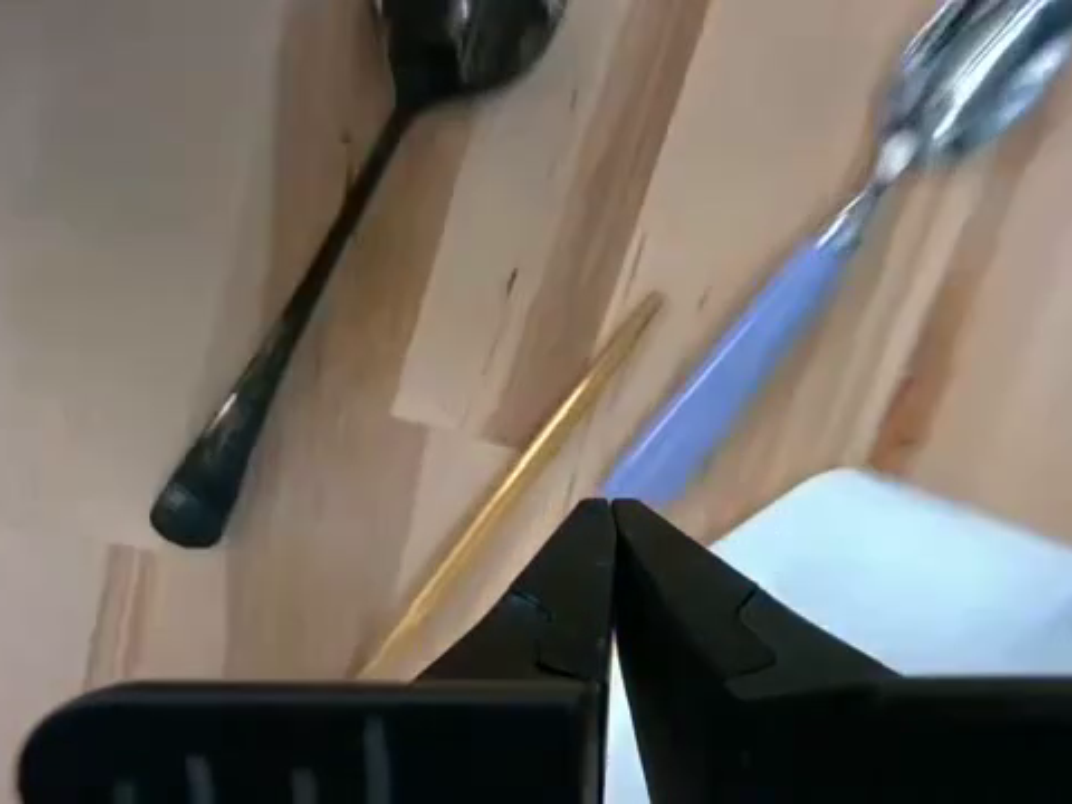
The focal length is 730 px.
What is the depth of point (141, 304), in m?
0.157
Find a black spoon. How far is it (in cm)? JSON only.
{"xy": [465, 43], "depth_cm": 15.0}
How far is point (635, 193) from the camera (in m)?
0.171
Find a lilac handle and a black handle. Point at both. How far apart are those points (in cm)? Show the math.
Lilac handle: pixel (684, 434), depth ≈ 18.8 cm
Black handle: pixel (193, 505), depth ≈ 16.8 cm
Offset in the image plane ≈ 11.9 cm
Depth offset = 18.8 − 16.8 = 2.0 cm
Straight-line distance = √(offset in the image plane² + depth offset²) = √(11.9² + 2.0²) = 12.1 cm
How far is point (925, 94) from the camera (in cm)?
17.4
